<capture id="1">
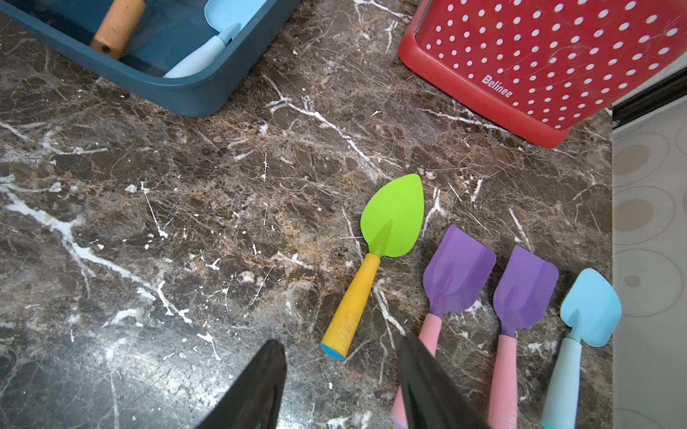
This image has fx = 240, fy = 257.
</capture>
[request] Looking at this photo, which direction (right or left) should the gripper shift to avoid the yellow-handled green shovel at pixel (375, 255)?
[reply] left
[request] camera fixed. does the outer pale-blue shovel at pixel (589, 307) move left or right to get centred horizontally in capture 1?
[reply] left
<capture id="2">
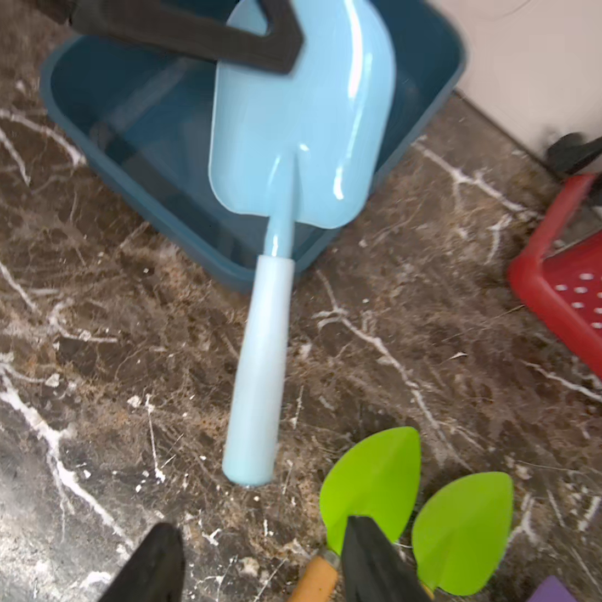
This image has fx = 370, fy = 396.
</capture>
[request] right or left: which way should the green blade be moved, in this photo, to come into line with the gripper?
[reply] left
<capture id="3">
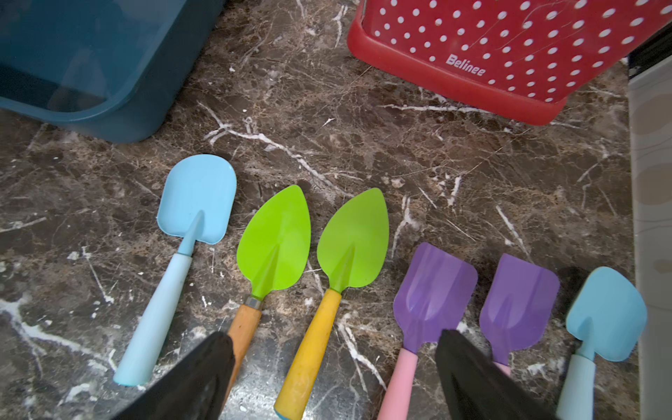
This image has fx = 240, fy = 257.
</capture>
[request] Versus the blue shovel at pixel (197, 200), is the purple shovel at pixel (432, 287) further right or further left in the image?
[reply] right
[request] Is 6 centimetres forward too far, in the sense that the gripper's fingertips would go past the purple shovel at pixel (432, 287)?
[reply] no
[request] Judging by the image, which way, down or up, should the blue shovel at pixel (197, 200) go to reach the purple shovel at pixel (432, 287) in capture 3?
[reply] down
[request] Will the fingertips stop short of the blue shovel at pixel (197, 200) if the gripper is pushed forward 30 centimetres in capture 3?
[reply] no
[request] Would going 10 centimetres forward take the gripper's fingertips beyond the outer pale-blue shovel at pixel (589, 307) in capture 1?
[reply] no
